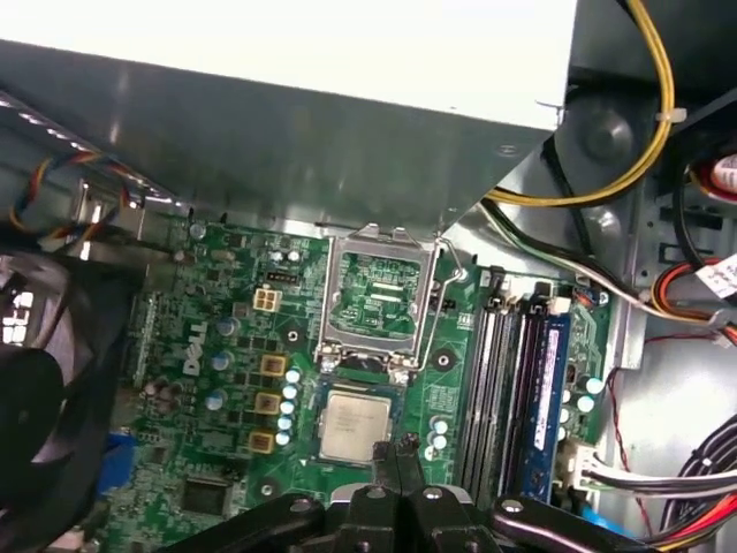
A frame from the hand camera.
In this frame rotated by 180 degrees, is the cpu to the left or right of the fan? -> left
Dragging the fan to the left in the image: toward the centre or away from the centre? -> away from the centre
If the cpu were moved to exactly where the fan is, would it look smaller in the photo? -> no
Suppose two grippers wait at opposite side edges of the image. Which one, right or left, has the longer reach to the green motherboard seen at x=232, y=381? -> right
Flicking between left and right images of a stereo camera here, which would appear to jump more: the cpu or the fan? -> the fan
